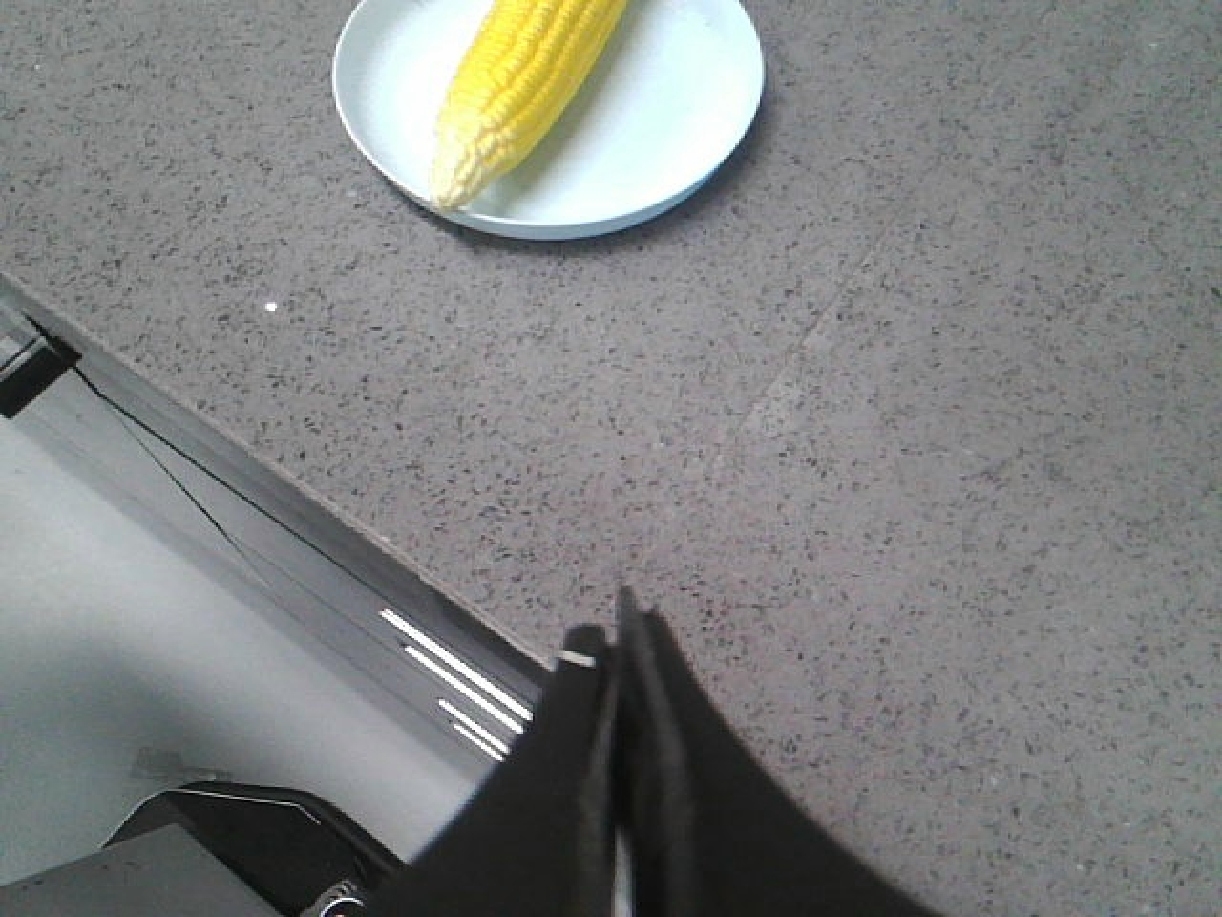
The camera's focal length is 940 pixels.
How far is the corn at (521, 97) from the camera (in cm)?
36.3
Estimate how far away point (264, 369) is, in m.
0.354
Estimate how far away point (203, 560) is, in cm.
117.5
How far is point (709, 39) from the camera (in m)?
0.436
